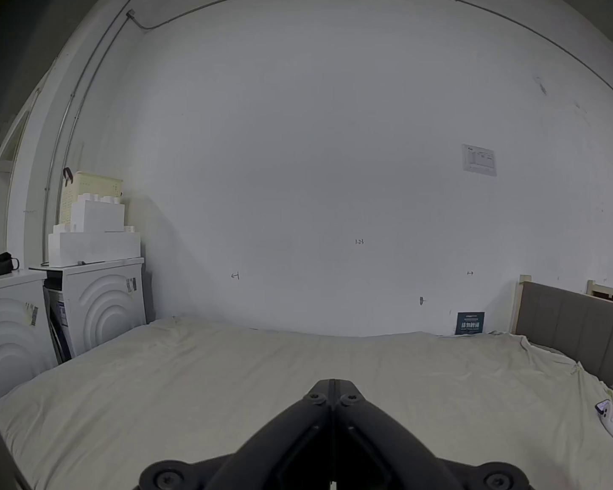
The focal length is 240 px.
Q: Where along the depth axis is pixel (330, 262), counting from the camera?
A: 118.6 cm
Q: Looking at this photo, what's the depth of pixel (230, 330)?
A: 111.0 cm
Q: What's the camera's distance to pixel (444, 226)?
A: 109.6 cm
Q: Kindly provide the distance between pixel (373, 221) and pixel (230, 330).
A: 89.4 cm
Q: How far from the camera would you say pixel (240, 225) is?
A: 126.6 cm
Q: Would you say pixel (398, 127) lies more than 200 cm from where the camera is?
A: no
